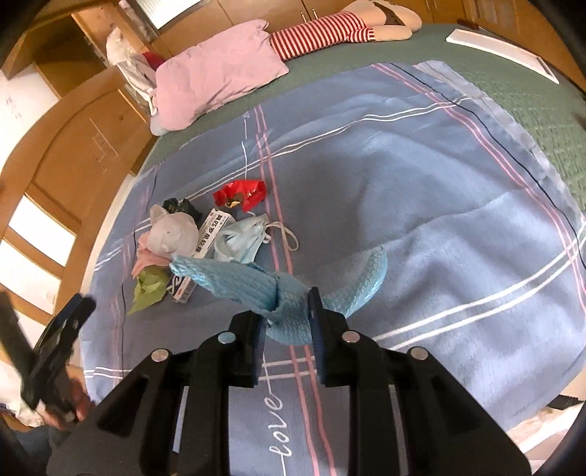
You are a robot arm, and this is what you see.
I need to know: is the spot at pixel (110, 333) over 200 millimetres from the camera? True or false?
True.
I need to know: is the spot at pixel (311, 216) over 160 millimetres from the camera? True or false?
True.
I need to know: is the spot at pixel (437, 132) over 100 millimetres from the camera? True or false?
True.
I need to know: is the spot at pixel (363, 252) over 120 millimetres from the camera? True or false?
True.
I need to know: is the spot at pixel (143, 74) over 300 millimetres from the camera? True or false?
True.
